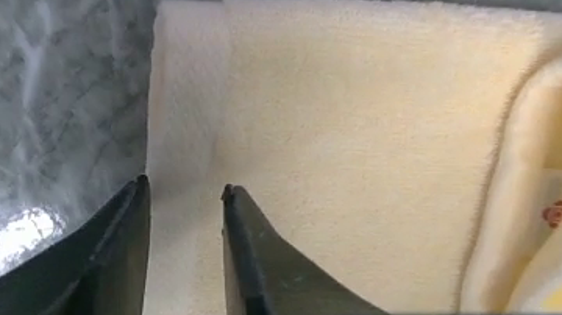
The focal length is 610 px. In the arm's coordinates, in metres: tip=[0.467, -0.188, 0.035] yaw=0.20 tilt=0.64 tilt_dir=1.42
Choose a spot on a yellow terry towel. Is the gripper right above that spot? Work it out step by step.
Yellow terry towel: pixel (356, 113)
Spot straight below the gripper: (174, 175)
Offset right in the image ≈ 0.050 m
Offset up in the image ≈ 0.015 m
Image right, in the arm's axes = (cos(yaw), sin(yaw)) = (cos(0.20), sin(0.20)) = (0.980, 0.199)
Image up, in the arm's axes = (-sin(yaw), cos(yaw)) = (-0.199, 0.980)
Move = offset right × image right + offset up × image up = 0.050 × (0.980, 0.199) + 0.015 × (-0.199, 0.980) = (0.046, 0.025) m
Target = tip + move = (0.467, -0.188) + (0.046, 0.025) = (0.513, -0.163) m
Distance to move = √(0.046² + 0.025²) = 0.052 m
Lined up (within 0.02 m)? 0.052 ≥ 0.02, so no
